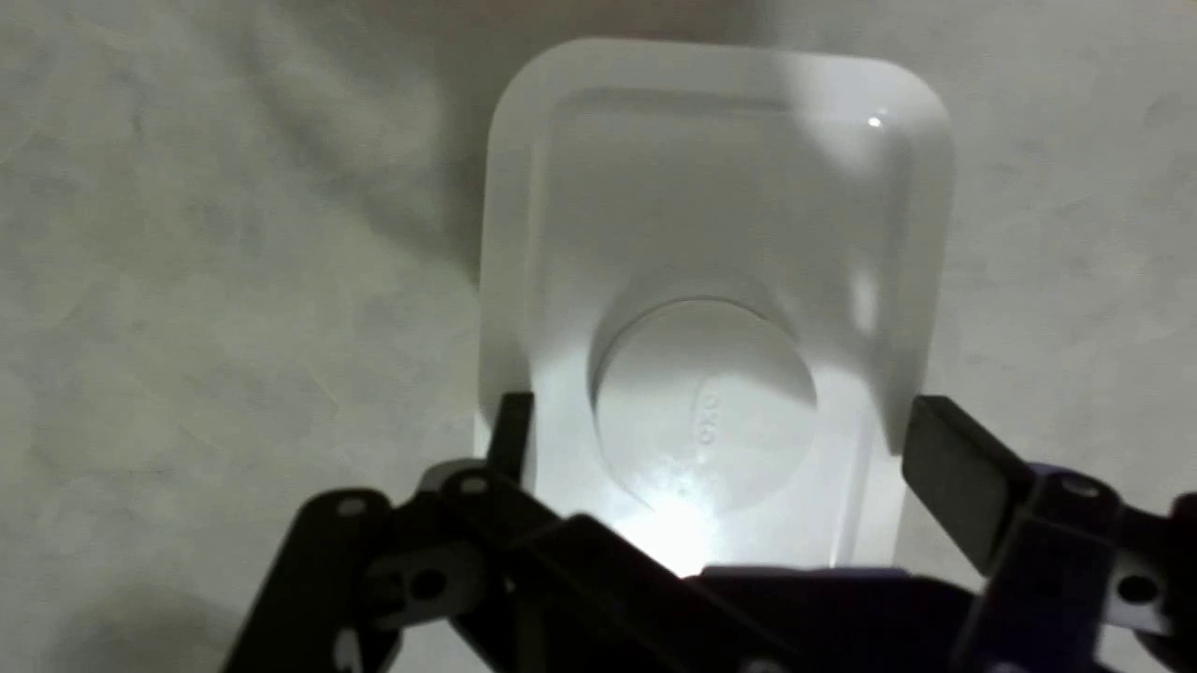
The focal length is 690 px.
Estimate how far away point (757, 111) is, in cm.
15.5
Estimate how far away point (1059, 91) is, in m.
0.310
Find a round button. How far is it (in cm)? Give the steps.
Position in the image: (704, 391)
Edges: (595, 407), (815, 407)
Span in pixels = 815 - 595 = 220 px
Real span: about 5.2 cm
Distance = focal length * real span / span in pixels = 690 * 5.2 / 220 = 16.3 cm
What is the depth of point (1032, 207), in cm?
32.0
